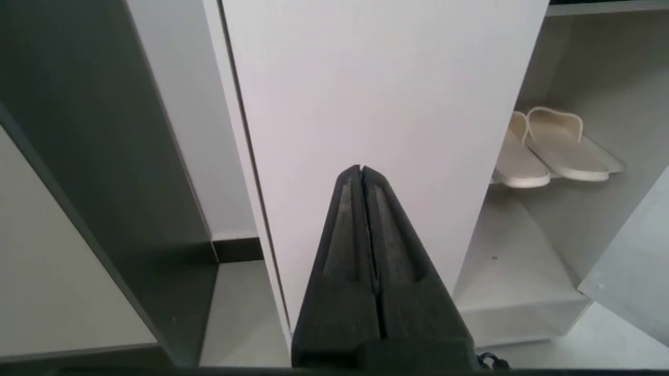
Question: Which is the closer of the two, the white slippers near (554, 146) or the spot at pixel (181, 170)? Format: JSON
Answer: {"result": "white slippers near (554, 146)"}

Question: Which of these is closer to the viewer: the spot at pixel (210, 333) or the spot at pixel (207, 62)? Format: JSON
Answer: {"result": "spot at pixel (207, 62)"}

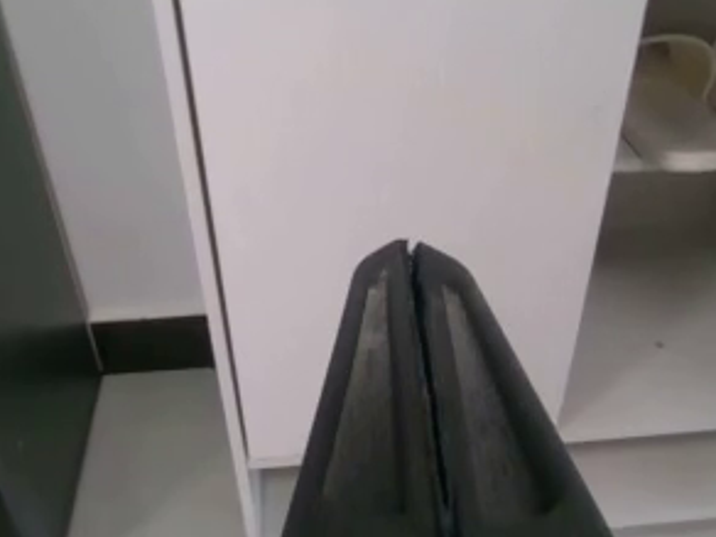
Question: Which is the closer of the two, the spot at pixel (442, 209) or the spot at pixel (614, 489)? Format: JSON
Answer: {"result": "spot at pixel (442, 209)"}

Question: Which of these is closer to the viewer: the spot at pixel (432, 123) or the spot at pixel (697, 62)? Format: JSON
Answer: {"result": "spot at pixel (432, 123)"}

